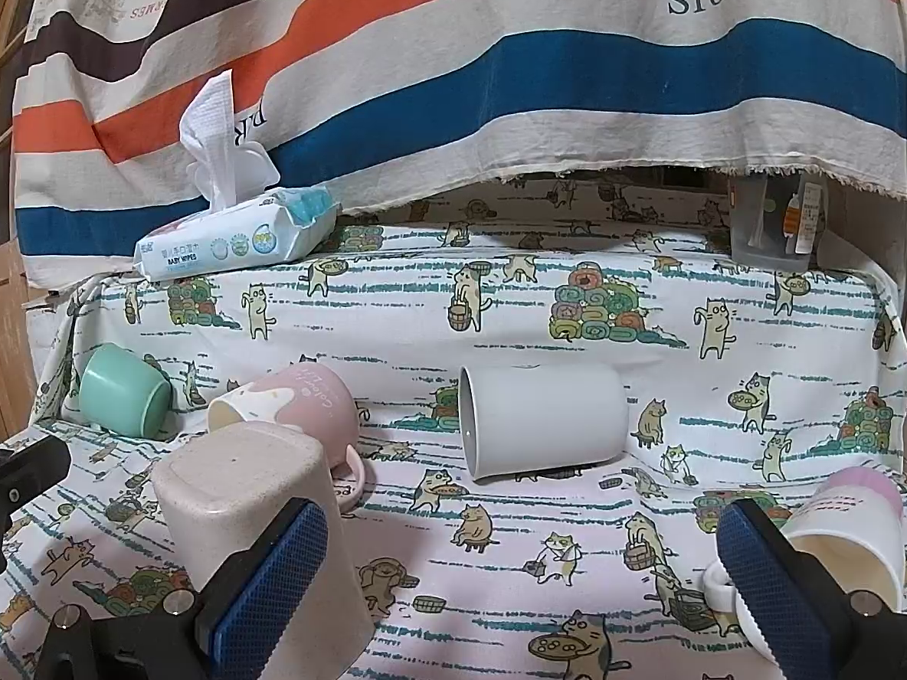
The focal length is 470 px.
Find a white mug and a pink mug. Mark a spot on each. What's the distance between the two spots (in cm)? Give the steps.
White mug: at (542, 416), depth ≈ 31.3 cm
Pink mug: at (308, 399), depth ≈ 29.8 cm
Offset across the image ≈ 16.0 cm
Depth offset = 31.3 - 29.8 = 1.5 cm
Distance = √(offset across the image² + depth offset²) = √(16.0² + 1.5²) = 16.1 cm
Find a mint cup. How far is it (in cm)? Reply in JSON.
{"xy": [125, 396], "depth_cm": 35.9}
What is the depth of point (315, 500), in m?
0.156
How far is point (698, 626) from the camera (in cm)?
19.6
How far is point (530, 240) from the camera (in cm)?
44.0
